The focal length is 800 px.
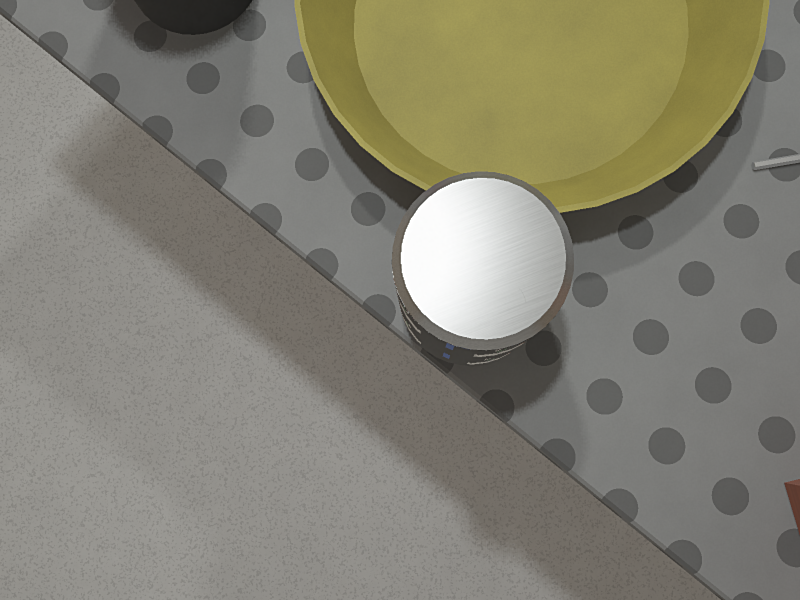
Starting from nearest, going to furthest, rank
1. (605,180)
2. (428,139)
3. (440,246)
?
(440,246) < (605,180) < (428,139)

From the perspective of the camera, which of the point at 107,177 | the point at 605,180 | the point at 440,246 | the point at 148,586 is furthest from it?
the point at 107,177

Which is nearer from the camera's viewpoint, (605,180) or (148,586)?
(605,180)

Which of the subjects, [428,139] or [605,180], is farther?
[428,139]

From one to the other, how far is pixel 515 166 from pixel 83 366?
3.356 feet

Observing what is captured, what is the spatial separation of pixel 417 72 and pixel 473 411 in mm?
858

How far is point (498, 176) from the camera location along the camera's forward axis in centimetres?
32.9

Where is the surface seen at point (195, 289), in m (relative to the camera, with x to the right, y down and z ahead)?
(-0.326, -0.017, 1.284)

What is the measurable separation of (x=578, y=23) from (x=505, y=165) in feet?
0.300

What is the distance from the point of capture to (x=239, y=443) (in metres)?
1.248

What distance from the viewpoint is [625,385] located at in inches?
16.64

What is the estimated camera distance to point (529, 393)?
42.4cm

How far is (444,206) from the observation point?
32.6 centimetres

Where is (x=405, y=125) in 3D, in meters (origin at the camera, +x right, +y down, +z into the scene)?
(0.003, -0.096, 0.442)

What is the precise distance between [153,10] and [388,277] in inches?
7.60

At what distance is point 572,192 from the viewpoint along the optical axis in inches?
16.13

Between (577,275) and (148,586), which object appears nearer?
(577,275)

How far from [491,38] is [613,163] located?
98 mm

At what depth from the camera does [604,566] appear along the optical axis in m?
1.206

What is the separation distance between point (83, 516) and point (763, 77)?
45.14 inches

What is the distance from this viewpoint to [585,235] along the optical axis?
17.10 inches

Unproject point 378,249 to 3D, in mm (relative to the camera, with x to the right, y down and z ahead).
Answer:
(-12, -27, 437)

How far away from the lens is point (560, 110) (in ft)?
1.445
